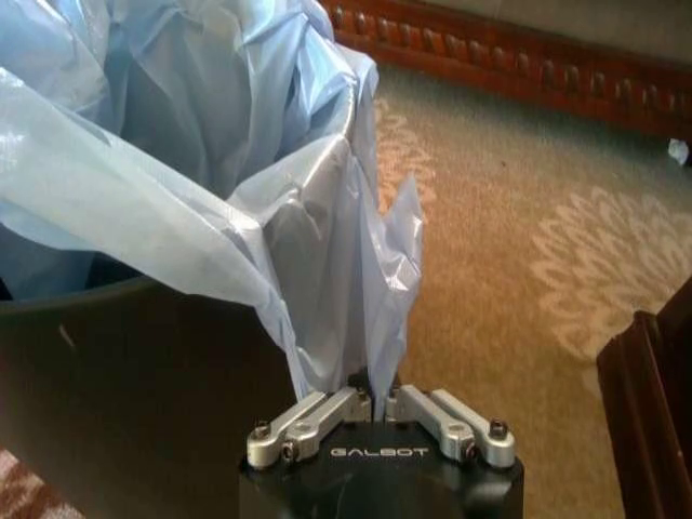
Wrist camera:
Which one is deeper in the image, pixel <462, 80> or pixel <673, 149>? pixel <673, 149>
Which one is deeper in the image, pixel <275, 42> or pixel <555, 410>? pixel <555, 410>
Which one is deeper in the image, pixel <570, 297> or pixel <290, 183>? pixel <570, 297>
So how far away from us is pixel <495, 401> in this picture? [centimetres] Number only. 39.1
